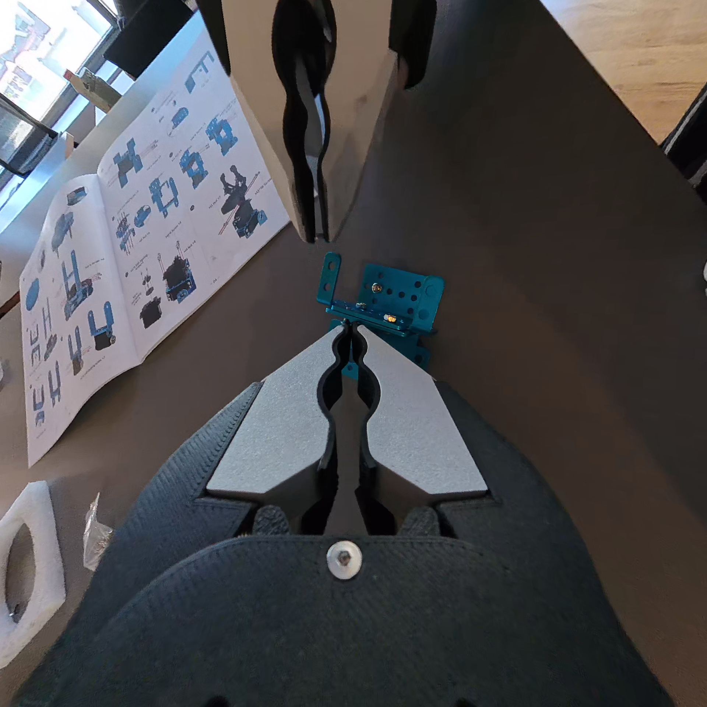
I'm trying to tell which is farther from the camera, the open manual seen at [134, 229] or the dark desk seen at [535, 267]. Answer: The open manual
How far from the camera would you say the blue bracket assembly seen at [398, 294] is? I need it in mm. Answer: 148 millimeters
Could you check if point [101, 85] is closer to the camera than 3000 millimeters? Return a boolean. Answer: True
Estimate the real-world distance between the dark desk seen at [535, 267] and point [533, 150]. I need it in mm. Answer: 62 millimeters
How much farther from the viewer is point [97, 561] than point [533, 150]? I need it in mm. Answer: 75 millimeters
